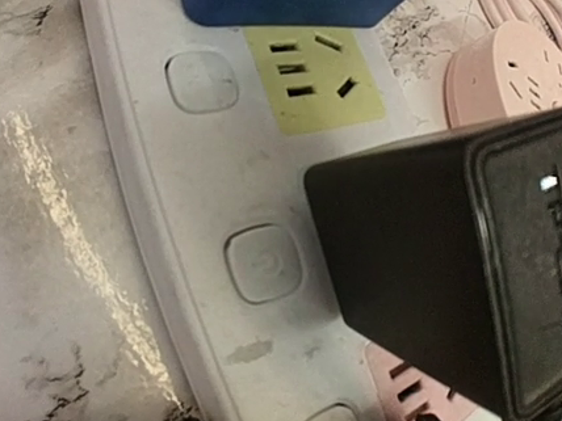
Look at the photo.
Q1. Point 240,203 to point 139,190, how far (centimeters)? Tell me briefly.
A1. ~2.1cm

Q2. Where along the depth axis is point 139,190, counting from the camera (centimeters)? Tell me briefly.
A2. Roughly 8.7cm from the viewpoint.

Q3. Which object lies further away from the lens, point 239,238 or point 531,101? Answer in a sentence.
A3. It's point 531,101.

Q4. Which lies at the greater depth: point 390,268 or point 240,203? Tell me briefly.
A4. Probably point 240,203.

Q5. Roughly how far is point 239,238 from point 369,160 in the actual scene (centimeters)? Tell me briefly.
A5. Approximately 3.5cm.

